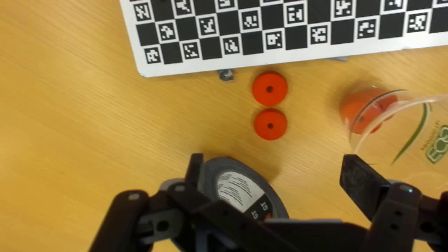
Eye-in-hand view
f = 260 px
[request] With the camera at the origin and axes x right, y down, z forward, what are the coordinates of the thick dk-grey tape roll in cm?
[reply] (0.7, 6.7, 31.1)
